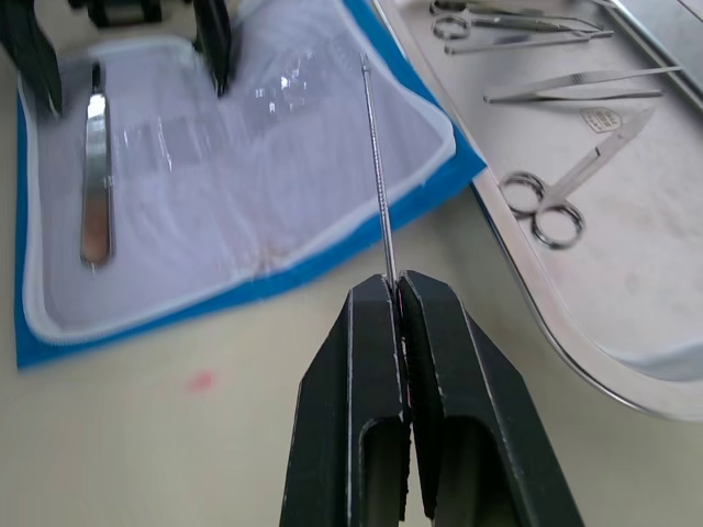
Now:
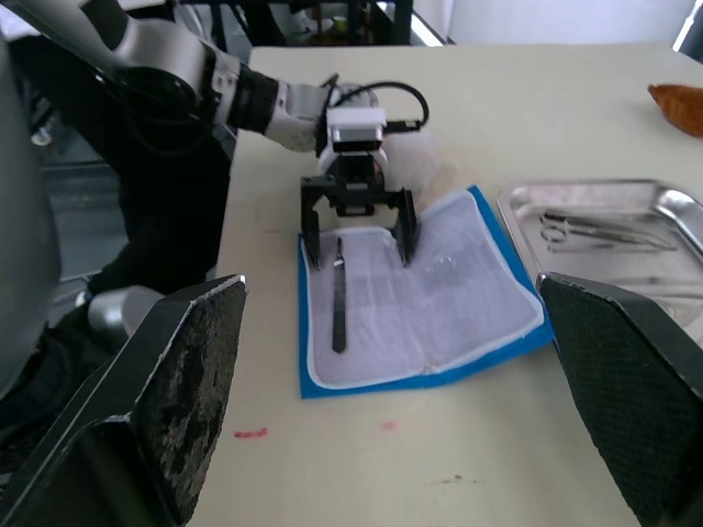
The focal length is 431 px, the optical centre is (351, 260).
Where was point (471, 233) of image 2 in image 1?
[323, 24]
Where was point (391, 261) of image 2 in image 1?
[195, 91]
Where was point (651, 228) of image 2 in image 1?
[576, 11]
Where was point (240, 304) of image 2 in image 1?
on the gripper
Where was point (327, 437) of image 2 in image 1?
[78, 434]
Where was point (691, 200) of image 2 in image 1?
out of view
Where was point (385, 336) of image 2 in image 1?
[184, 220]
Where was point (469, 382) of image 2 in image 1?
[341, 273]
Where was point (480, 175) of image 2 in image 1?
out of view
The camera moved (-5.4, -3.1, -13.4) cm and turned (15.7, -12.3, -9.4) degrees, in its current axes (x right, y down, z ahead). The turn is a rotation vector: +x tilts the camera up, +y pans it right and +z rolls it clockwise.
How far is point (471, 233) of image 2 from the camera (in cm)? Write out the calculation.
In image 1: (323, 24)
Lens distortion: small
With the camera's turn undone = (323, 24) rotated by (-15.7, 12.3, 9.4) degrees = (441, 164)
Disparity in y = 164 - 233 = -69 px
Pixels from centre = 164 - 260 = -96 px
Depth = (focal length * move down - pixels from centre * move ahead) / disparity = (431 * (-3.1) - (-96) * (-13.4)) / (-69) = (-1336.1 - 1286.4) / (-69) = -2622.5 / (-69) = 38.0 cm
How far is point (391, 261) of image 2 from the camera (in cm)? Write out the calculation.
In image 1: (195, 91)
Lens distortion: small
With the camera's turn undone = (195, 91) rotated by (-15.7, 12.3, 9.4) degrees = (317, 208)
Disparity in x = 317 - 391 = -74 px
Pixels from centre = 317 - 351 = -34 px
Depth = (focal length * move right - pixels from centre * move ahead) / disparity = (431 * (-5.4) - (-34) * (-13.4)) / (-74) = (-2327.4 - 455.6) / (-74) = -2783 / (-74) = 37.6 cm
